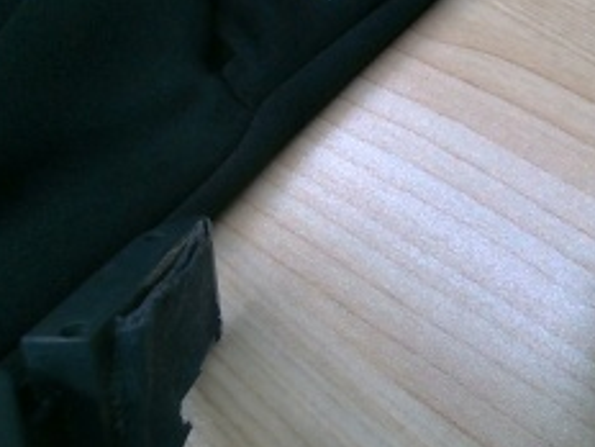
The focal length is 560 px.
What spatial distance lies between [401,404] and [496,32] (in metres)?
0.09

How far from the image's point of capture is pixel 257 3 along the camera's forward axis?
129 mm

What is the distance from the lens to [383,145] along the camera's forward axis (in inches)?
4.78

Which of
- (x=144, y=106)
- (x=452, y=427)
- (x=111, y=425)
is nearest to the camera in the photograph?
(x=111, y=425)

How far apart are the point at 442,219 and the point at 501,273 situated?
16 mm

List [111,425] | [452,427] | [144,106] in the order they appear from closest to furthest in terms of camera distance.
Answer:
[111,425]
[452,427]
[144,106]

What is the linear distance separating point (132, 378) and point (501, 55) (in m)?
0.11

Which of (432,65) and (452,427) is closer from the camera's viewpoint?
(452,427)

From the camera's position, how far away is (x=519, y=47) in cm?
12.9

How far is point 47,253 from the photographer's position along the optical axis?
3.83 inches

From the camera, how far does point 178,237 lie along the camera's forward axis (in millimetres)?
83

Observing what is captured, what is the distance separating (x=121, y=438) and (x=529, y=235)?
8.1cm

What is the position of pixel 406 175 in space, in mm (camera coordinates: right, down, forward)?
(23, -10, 117)

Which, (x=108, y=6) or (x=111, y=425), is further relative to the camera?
(x=108, y=6)

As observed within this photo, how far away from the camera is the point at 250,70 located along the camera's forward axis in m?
0.12

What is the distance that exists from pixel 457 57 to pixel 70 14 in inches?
3.36

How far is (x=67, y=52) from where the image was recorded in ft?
0.37

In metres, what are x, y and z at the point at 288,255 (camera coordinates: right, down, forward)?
(-0.001, 0.006, 0.113)

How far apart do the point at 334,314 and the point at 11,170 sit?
60mm

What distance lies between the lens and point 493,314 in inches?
4.00

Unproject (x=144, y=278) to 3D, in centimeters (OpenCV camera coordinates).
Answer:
(-1.8, 0.7, 7.2)

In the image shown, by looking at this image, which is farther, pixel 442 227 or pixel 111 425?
pixel 442 227

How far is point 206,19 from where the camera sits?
0.402 feet
